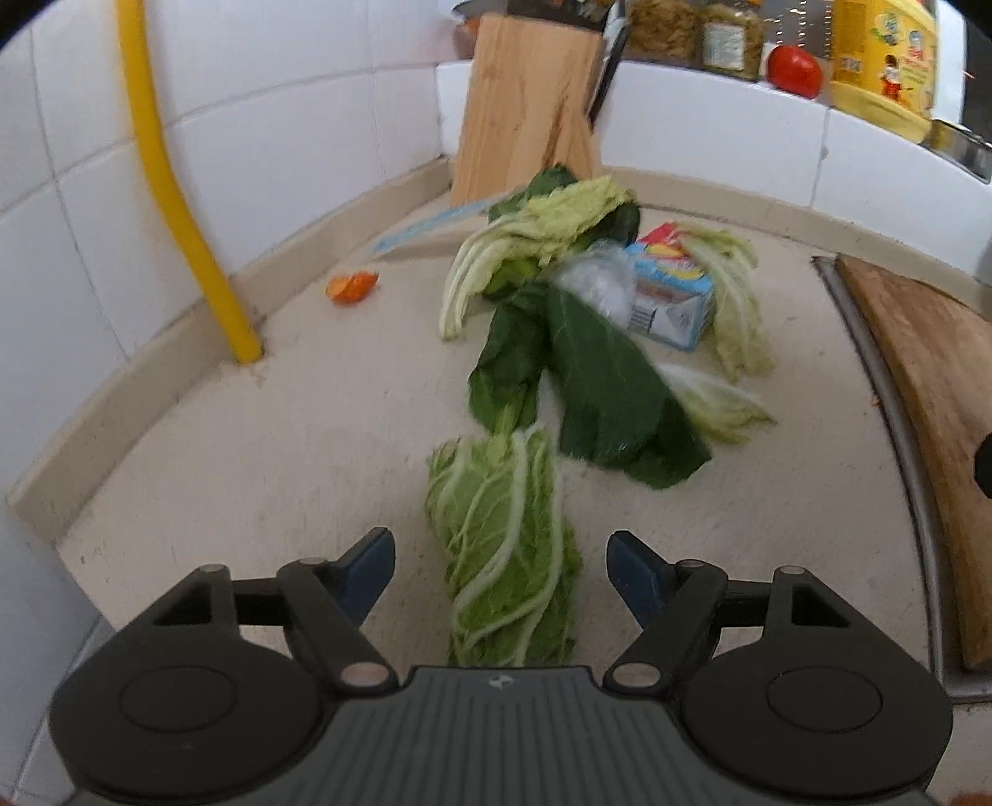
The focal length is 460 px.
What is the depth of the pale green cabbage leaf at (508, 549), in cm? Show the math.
True size ~ 4.9 cm
Endpoints: (446, 560), (575, 539)
Size in pixels = sqrt((575 - 446)**2 + (560 - 539)**2) = 131 px
Distance = focal length * true size / size in pixels = 460 * 4.9 / 131 = 17.2 cm
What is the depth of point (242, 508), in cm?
18.9
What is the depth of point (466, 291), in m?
0.26
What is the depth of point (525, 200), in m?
0.27
